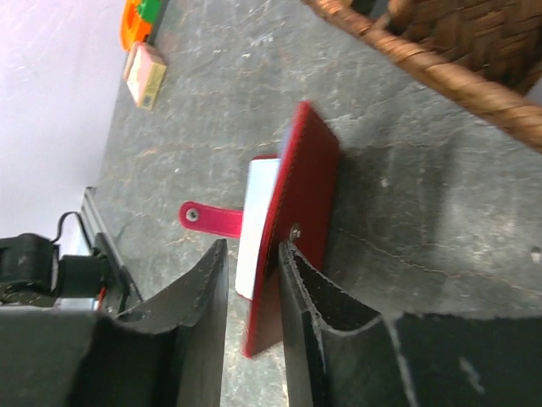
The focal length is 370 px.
[request] Depth estimate for the point at 135,34, please. In millimetres, please.
[reply] 526
[request] which of the point at 440,41 and the point at 246,135 does the camera see from farther away
[reply] point at 246,135
[request] Compare the depth of the point at 83,21 and the point at 321,178; which is closer to the camera?
[reply] point at 321,178
